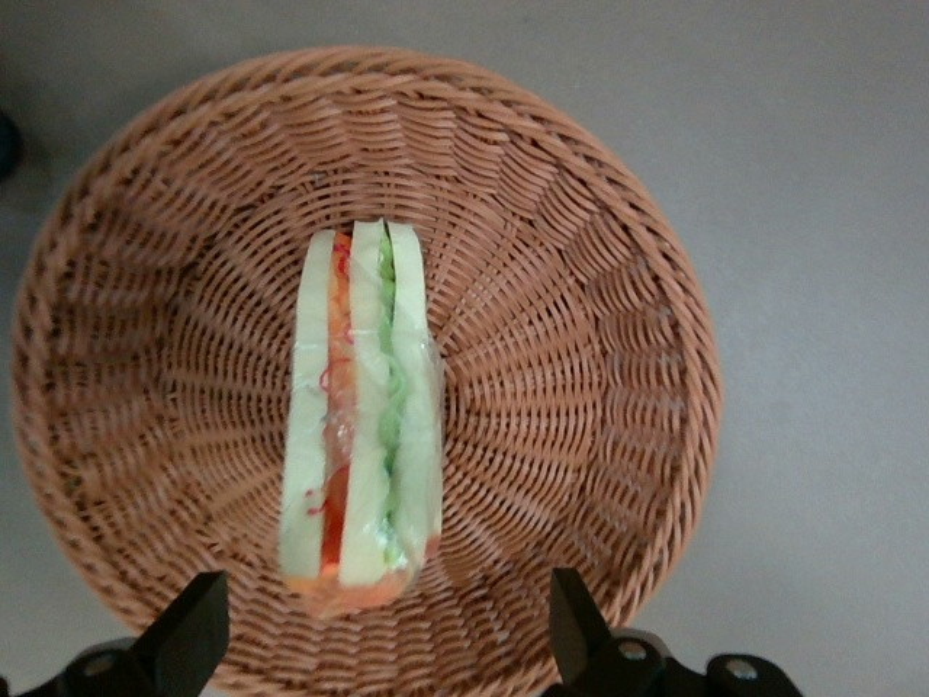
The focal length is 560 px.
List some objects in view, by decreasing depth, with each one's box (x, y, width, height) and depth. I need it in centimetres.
1. brown wicker basket: [12, 48, 708, 648]; 26.2 cm
2. wrapped sandwich: [279, 221, 164, 395]; 19.1 cm

